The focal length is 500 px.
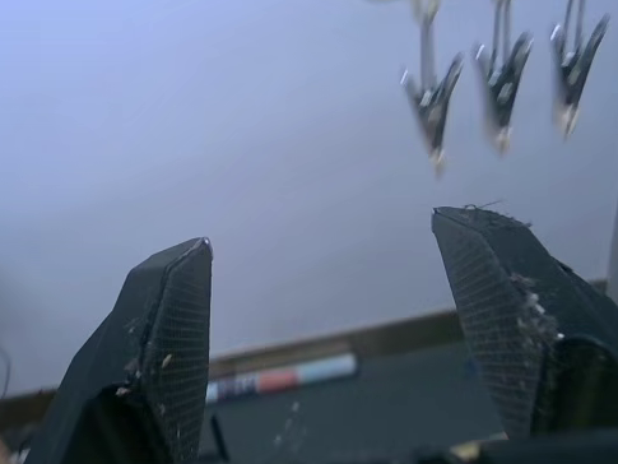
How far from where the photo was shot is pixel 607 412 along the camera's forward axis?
6.5 centimetres

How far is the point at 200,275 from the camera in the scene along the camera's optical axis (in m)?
0.095

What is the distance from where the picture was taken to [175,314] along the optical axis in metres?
0.078

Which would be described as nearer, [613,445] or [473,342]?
[613,445]

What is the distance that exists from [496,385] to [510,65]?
27.5 centimetres

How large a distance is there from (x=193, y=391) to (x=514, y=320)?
0.166 feet

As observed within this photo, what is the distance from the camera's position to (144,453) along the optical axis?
6.8 cm

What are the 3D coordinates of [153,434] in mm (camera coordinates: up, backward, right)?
(-27, -67, -21)

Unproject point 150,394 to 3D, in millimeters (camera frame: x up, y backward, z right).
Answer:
(-21, -65, -20)

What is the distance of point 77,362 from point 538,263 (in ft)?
0.216

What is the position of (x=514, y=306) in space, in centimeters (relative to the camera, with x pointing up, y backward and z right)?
(-1.0, -7.1, 2.8)

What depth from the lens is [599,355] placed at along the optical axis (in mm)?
63

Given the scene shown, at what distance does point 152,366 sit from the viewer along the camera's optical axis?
0.066 m

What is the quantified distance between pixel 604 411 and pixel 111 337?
6.5 cm

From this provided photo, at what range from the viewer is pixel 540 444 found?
0.054 metres

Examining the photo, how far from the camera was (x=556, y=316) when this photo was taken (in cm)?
6.6

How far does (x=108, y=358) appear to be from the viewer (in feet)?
0.216

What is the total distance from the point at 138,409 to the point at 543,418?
5.3 cm

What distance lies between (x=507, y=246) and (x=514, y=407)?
0.023 m
